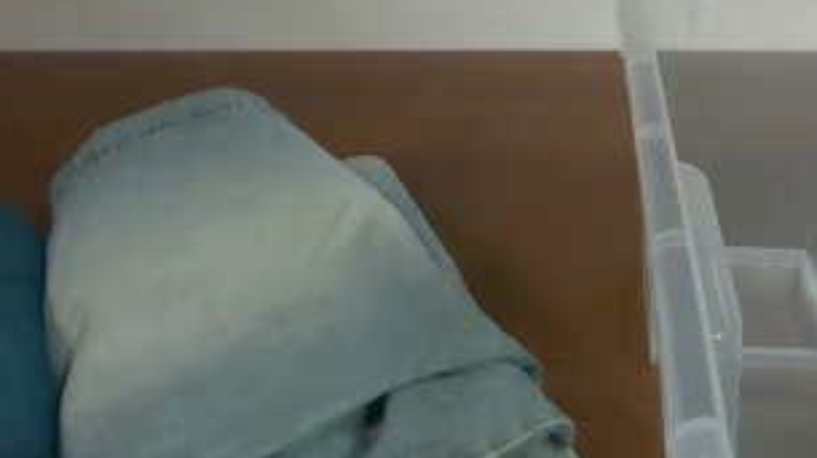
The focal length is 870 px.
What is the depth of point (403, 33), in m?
0.622
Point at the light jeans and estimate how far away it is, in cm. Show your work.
Pixel: (320, 435)
Opposite edges: (62, 409), (515, 344)
Apparent span = √((515 − 62)² + (409 − 344)²) = 458 px
True span ≈ 14.9 cm
Depth = focal length × true span ÷ apparent span = 870 × 14.9 ÷ 458 = 28.3 cm
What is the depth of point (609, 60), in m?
0.611
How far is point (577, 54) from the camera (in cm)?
62.1
